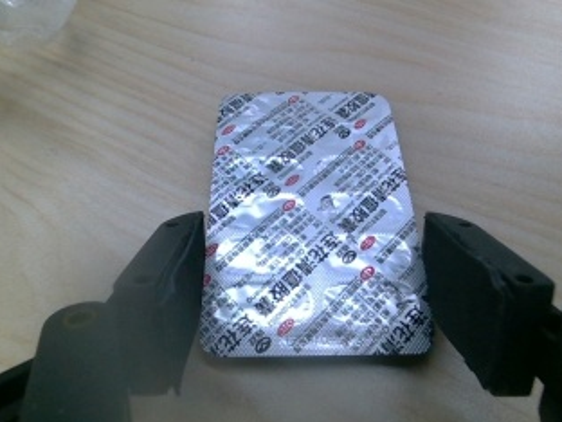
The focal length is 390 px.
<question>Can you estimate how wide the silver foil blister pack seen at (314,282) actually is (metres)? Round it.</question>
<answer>0.05 m.</answer>
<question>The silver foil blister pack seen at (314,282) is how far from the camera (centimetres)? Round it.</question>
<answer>8 cm.</answer>
